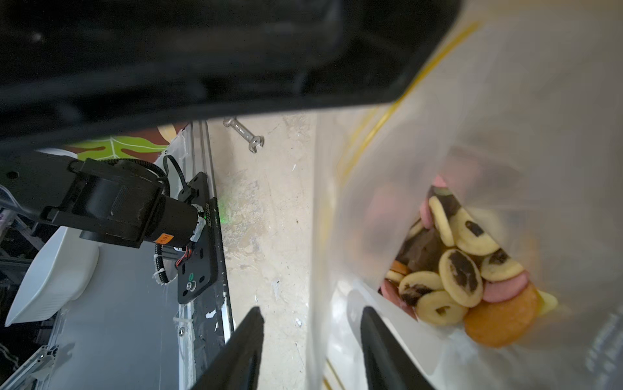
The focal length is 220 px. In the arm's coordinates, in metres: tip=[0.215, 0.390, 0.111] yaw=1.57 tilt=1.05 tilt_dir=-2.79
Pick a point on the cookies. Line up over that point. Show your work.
Cookies: at (462, 270)
Going straight down, the gripper lands at: (378, 319)
Gap right in the picture ≈ 0.063 m
Gap up in the picture ≈ 0.023 m
Picture right, in the arm's axes = (cos(yaw), sin(yaw)) = (cos(1.57), sin(1.57)) = (0.001, 1.000)
Picture up, in the arm's axes = (-sin(yaw), cos(yaw)) = (-1.000, 0.001)
Move = gap right · picture right + gap up · picture up = 0.063 · (0.001, 1.000) + 0.023 · (-1.000, 0.001) = (-0.023, 0.063) m
Target = tip + move = (0.215, 0.390) + (-0.023, 0.063) = (0.192, 0.453) m
Distance to move = √((-0.023)² + 0.063²) = 0.067 m
Lined up to begin with (within 0.02 m)? 0.067 ≥ 0.02, so no
